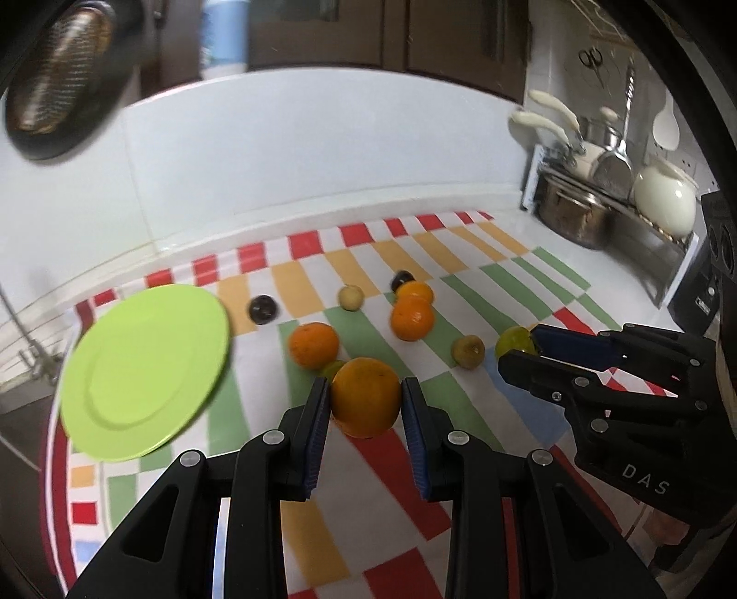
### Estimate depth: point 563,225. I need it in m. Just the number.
0.460

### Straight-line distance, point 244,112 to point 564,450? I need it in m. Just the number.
0.462

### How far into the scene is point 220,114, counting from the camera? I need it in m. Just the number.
0.233

